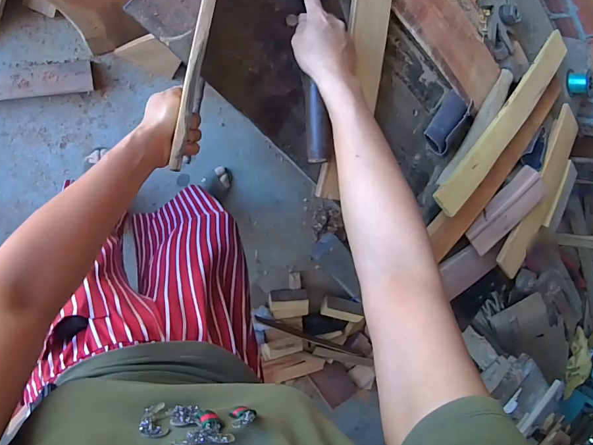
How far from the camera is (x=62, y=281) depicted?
280 millimetres

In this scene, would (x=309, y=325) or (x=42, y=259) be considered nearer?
(x=42, y=259)

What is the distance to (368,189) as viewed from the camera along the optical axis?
0.364 meters

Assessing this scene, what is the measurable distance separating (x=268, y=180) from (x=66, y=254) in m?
1.088

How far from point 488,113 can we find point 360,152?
39.0 centimetres

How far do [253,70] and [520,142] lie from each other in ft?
1.738

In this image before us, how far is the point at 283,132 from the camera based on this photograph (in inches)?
20.73

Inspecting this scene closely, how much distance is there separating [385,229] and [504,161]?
0.461 metres

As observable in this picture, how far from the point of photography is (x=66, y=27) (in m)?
0.918

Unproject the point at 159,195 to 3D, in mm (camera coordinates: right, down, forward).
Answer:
(-425, -82, 1208)

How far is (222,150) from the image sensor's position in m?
1.213

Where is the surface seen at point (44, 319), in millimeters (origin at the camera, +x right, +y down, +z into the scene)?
(-182, 80, 256)

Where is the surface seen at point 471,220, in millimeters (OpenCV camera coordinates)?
(320, 6, 689)

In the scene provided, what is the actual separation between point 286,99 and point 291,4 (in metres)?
0.129

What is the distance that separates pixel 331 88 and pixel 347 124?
4.4 centimetres

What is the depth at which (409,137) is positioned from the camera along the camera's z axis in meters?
0.622

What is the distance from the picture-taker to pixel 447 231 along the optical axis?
675 millimetres

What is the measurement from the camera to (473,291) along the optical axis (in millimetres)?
772

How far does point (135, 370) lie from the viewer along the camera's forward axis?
343mm
